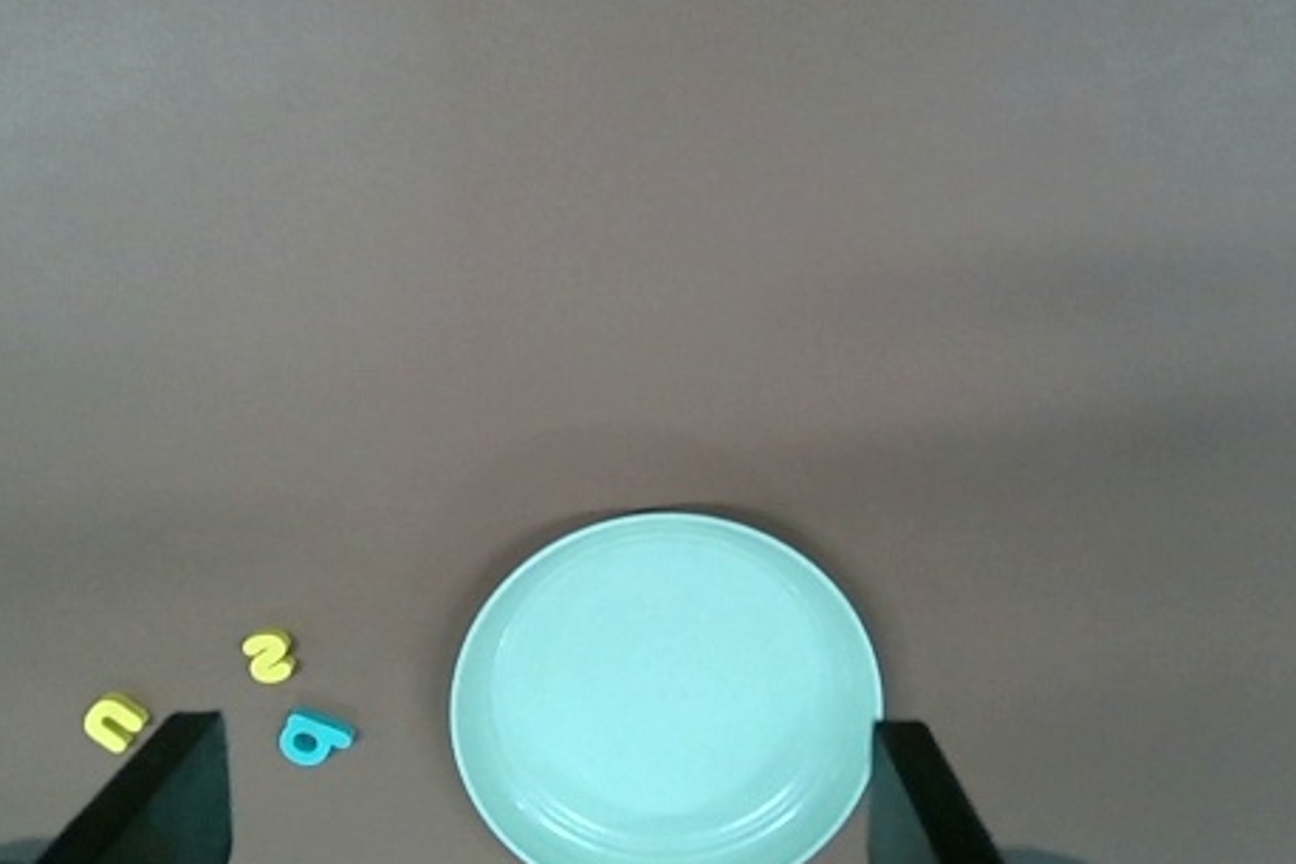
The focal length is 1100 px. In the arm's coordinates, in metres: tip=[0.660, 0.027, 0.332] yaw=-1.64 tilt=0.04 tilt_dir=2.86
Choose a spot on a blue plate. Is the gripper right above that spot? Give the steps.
Blue plate: at (664, 701)
Going straight down, the gripper lands at: (605, 362)
Gap right in the picture ≈ 0.025 m
Gap up in the picture ≈ -0.164 m
Picture right, in the arm's axes = (cos(yaw), sin(yaw)) = (cos(-1.64), sin(-1.64)) = (-0.069, -0.998)
Picture up, in the arm's axes = (-sin(yaw), cos(yaw)) = (0.998, -0.069)
Move = gap right × picture right + gap up × picture up = 0.025 × (-0.069, -0.998) + (-0.164) × (0.998, -0.069) = (-0.165, -0.014) m
New position = tip + move = (0.660, 0.027) + (-0.165, -0.014) = (0.495, 0.013) m
Distance to move = √((-0.165)² + (-0.014)²) = 0.166 m
Lined up (within 0.02 m)? 0.166 ≥ 0.02, so no
